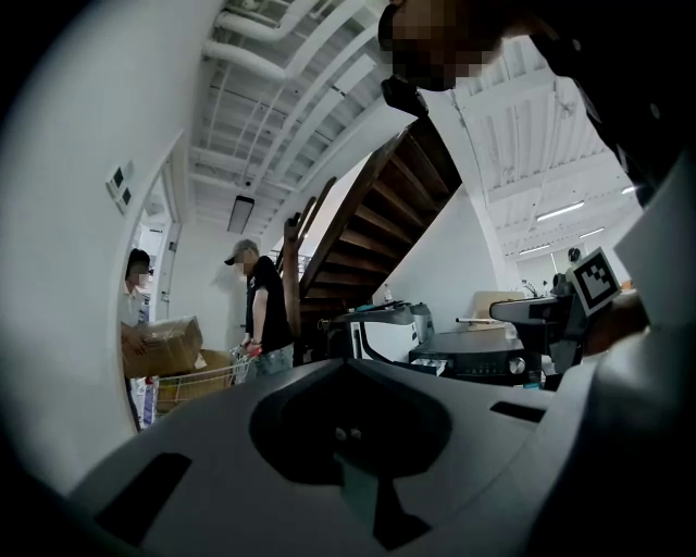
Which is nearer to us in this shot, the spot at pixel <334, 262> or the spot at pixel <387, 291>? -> Going with the spot at pixel <387, 291>.
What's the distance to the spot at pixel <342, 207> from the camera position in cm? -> Close to 141 cm.
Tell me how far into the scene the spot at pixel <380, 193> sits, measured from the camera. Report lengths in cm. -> About 135 cm from the camera.
